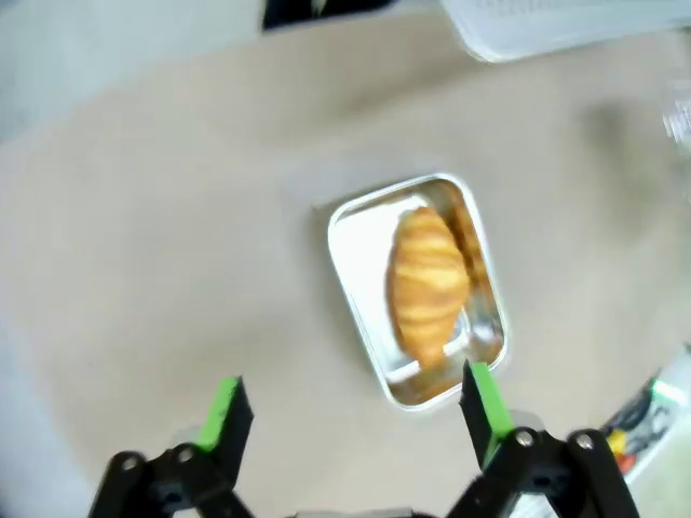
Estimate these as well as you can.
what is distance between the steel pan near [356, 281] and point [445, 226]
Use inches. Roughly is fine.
4 in.
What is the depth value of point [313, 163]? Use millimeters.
329 mm.
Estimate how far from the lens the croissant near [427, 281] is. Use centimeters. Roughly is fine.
32 cm.
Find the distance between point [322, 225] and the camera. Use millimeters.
337 mm.
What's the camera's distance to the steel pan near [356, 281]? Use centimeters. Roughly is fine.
35 cm.
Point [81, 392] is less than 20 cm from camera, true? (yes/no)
No.
